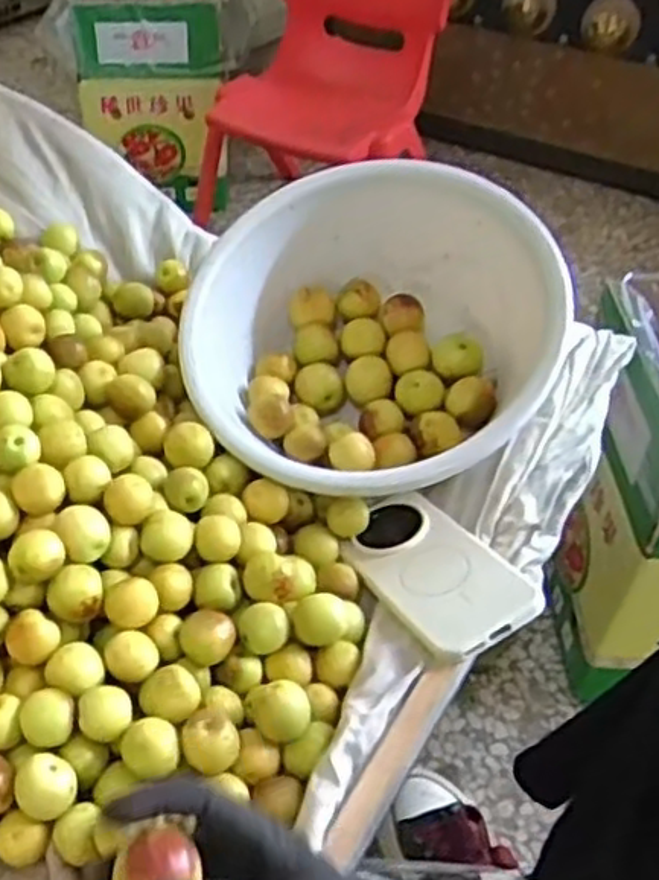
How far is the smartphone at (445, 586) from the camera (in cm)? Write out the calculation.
Edges: (370, 511), (519, 629)
Real span across the line of sight ≈ 13.1 cm
Span in the image = √((519 − 370)² + (629 − 511)²) = 190 px
Focal length ≈ 910 px
Distance from the camera = focal length × real span ÷ span in the image = 910 × 13.1 ÷ 190 = 62.7 cm
